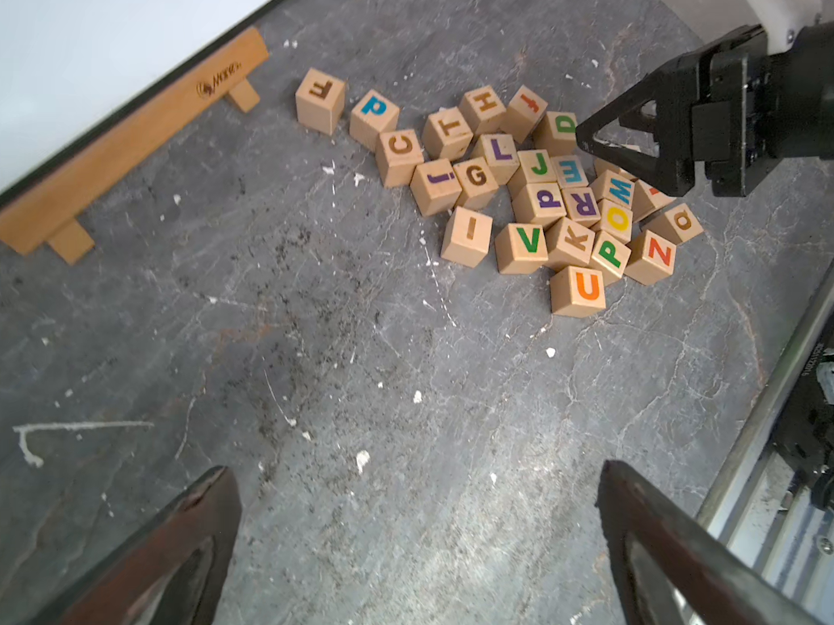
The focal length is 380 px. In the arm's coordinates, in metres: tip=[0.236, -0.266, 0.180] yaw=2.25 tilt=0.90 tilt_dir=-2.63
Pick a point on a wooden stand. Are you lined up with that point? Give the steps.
Wooden stand: at (121, 149)
Spot straight below the gripper: (364, 468)
Gap right in the image ≈ -0.157 m
Gap up in the image ≈ 0.162 m
Image right, in the arm's axes = (cos(yaw), sin(yaw)) = (cos(2.25), sin(2.25)) = (-0.628, 0.778)
Image up, in the arm's axes = (-sin(yaw), cos(yaw)) = (-0.778, -0.628)
Move = gap right · image right + gap up · image up = -0.157 · (-0.628, 0.778) + 0.162 · (-0.778, -0.628) = (-0.027, -0.224) m
Goal = tip + move = (0.236, -0.266) + (-0.027, -0.224) = (0.209, -0.490) m
Length of the move = √((-0.027)² + (-0.224)²) = 0.226 m
Lined up (within 0.02 m)? 0.226 ≥ 0.02, so no
